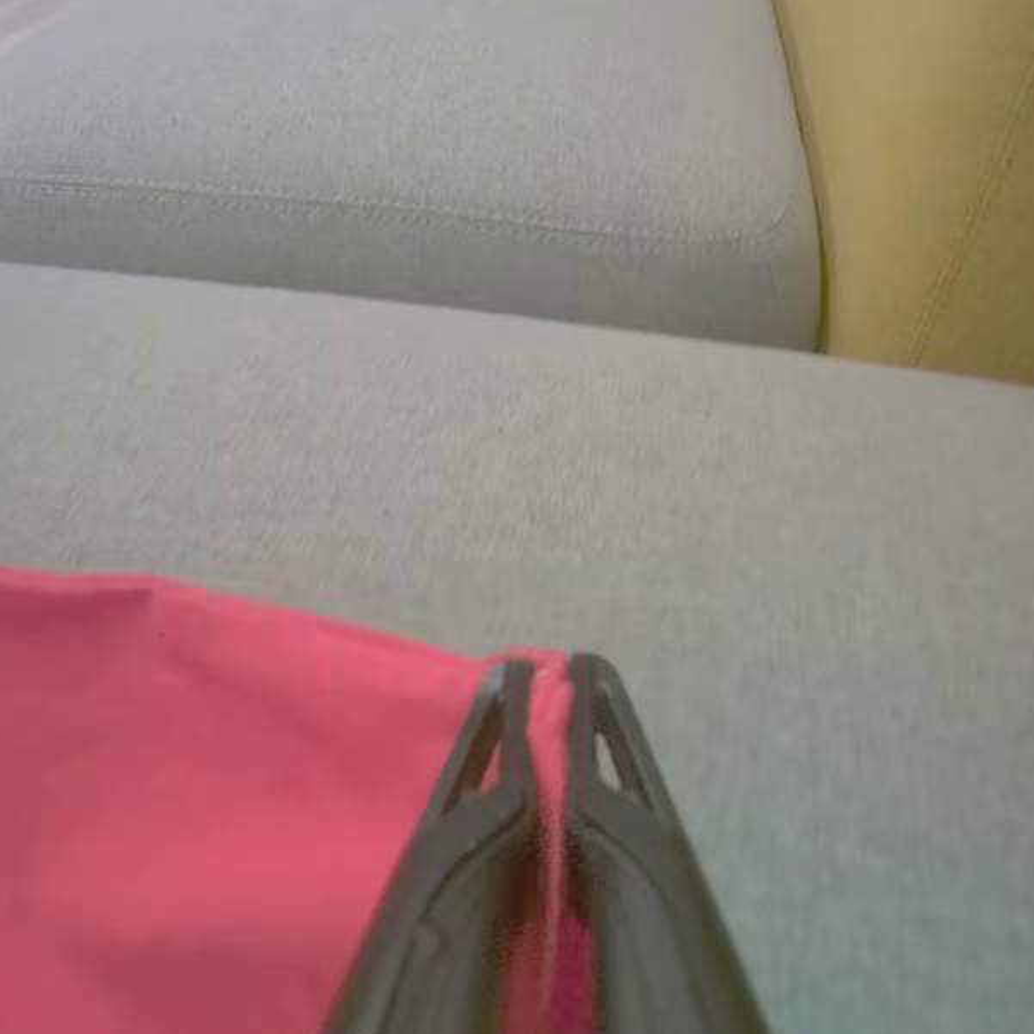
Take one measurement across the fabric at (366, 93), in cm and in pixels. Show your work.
Real size ≈ 50.1 cm
Opposite edges: (9, 55), (798, 141)
Apparent size = √((798 − 9)² + (141 − 55)²) = 794 px
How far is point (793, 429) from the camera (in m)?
0.28
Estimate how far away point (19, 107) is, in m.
0.48
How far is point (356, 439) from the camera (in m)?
0.25
